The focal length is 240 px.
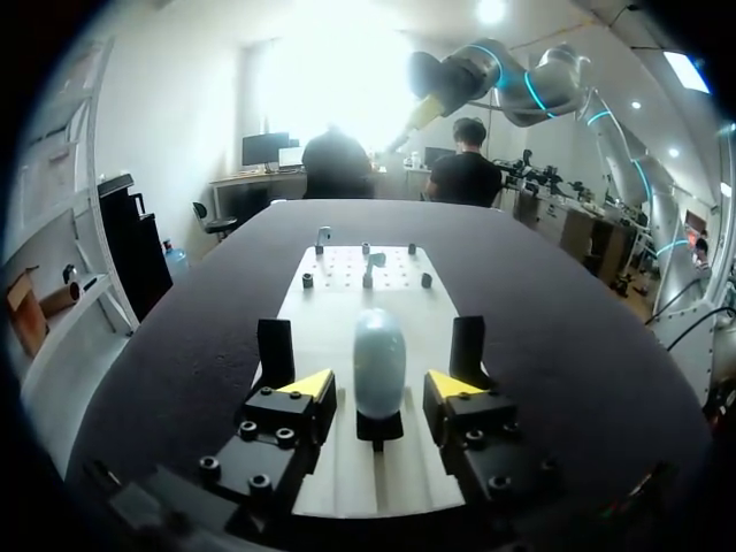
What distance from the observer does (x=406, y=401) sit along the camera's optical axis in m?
0.130

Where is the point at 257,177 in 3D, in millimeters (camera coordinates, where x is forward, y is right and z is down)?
(1719, -1026, -873)

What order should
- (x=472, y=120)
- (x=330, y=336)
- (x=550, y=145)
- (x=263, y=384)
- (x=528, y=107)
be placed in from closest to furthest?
(x=263, y=384) → (x=330, y=336) → (x=528, y=107) → (x=472, y=120) → (x=550, y=145)

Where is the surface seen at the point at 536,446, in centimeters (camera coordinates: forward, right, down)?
(9.9, 9.7, 10.2)

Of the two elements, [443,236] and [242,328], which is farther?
[443,236]

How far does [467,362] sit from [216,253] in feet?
1.226

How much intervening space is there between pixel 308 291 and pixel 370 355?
15.0 centimetres

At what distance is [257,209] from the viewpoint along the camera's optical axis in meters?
2.237

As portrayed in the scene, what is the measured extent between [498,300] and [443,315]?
81mm

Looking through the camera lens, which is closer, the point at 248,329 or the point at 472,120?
the point at 248,329

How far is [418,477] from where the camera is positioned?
88 millimetres

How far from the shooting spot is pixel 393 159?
2.150 meters

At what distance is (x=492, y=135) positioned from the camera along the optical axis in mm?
2309

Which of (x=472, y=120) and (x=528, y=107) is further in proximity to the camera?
(x=472, y=120)

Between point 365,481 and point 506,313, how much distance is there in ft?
0.657

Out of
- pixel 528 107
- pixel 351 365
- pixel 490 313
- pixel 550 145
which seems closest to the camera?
pixel 351 365

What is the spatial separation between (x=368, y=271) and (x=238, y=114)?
118.42 inches

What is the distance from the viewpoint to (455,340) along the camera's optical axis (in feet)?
0.456

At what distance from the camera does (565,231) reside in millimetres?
1363

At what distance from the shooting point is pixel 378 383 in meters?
0.095

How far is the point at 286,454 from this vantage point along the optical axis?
54 mm

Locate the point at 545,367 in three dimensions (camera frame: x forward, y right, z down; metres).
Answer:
(0.155, 0.137, 0.071)

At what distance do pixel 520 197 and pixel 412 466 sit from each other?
2406 mm
